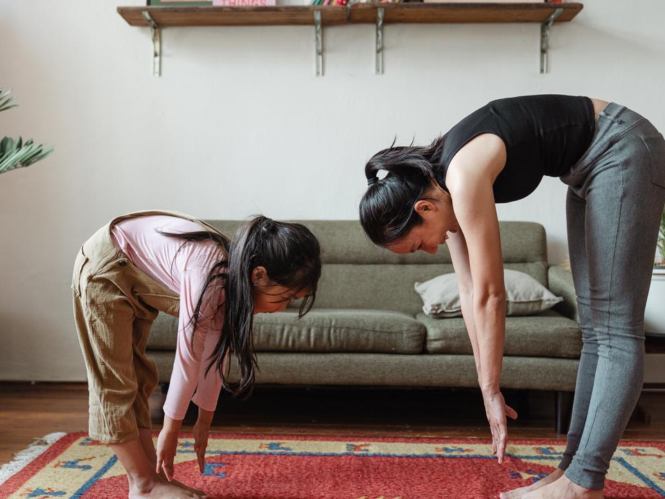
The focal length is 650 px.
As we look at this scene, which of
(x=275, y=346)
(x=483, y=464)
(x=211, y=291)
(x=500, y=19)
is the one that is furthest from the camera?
(x=500, y=19)

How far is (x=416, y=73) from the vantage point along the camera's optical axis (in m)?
3.00

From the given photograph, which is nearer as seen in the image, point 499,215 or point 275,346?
point 275,346

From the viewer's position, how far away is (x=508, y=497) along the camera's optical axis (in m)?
1.50

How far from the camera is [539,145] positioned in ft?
4.18

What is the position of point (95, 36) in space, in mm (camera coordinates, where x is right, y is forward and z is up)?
(-1099, 3002, 986)

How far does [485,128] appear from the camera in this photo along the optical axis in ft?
4.09

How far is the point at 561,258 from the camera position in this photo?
301 centimetres

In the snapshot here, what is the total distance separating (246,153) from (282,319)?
3.55ft

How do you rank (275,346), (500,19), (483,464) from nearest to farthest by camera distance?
(483,464)
(275,346)
(500,19)

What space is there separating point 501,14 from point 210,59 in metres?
1.32

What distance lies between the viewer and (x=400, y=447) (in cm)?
200

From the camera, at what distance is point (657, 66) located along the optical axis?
2.97 m

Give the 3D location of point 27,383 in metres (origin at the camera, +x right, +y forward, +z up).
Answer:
(-1.40, 2.97, -0.62)

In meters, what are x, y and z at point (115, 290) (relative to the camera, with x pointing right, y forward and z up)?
(-0.47, 1.40, -0.09)

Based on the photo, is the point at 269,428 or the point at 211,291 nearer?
the point at 211,291

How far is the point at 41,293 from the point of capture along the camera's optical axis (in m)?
3.03

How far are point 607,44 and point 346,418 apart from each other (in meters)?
2.04

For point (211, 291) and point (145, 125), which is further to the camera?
point (145, 125)

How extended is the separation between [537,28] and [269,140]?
1318mm

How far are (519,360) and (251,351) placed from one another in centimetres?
109

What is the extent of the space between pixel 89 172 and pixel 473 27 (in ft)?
6.21

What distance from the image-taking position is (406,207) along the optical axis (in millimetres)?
1291
